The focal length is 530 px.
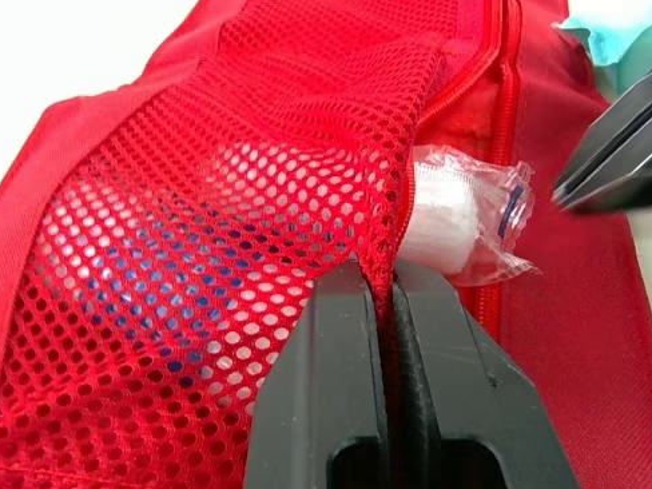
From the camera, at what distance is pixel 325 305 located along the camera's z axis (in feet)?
0.239

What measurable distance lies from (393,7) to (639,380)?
16.1cm

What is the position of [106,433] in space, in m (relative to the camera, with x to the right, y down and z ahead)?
(-0.040, 0.035, 0.097)

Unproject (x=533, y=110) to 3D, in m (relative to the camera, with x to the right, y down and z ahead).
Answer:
(0.068, -0.044, 0.169)

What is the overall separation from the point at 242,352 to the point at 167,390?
1.6 centimetres

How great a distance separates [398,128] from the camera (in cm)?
11.5

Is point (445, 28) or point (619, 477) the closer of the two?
point (619, 477)

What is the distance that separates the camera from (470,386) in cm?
6.2

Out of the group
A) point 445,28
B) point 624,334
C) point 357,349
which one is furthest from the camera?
point 445,28

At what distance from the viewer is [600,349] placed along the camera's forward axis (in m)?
0.127

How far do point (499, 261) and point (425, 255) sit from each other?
0.068 ft

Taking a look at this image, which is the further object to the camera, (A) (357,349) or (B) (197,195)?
(B) (197,195)

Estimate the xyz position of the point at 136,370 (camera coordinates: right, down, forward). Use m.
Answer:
(-0.038, 0.025, 0.105)

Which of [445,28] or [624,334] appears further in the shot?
[445,28]

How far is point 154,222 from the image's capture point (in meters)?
0.134

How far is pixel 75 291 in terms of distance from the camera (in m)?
0.126

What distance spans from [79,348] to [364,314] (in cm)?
7.5

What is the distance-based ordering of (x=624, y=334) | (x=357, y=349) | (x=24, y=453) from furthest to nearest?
1. (x=624, y=334)
2. (x=24, y=453)
3. (x=357, y=349)

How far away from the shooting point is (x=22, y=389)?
11.2cm

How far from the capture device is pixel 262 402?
0.063 metres

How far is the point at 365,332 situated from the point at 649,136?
0.284 feet

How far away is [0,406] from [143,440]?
38 mm

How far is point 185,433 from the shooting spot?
0.313ft
